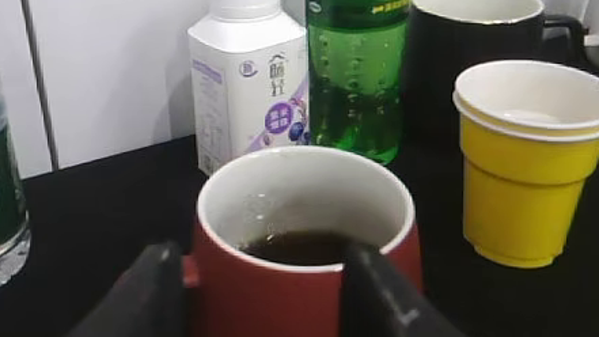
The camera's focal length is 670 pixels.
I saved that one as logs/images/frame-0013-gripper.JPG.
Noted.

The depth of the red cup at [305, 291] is 0.214 meters.
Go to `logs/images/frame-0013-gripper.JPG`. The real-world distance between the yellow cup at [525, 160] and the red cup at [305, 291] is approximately 0.141 meters.
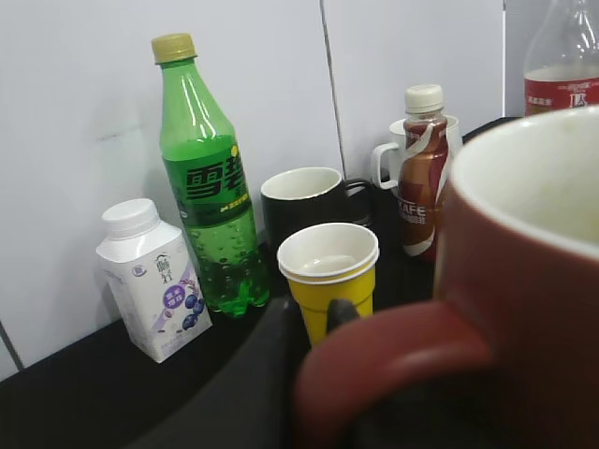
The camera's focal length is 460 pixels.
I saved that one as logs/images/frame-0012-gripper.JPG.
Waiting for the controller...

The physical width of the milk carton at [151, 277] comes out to 0.067 meters.
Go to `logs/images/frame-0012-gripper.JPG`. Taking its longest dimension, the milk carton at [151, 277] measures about 0.126 meters.
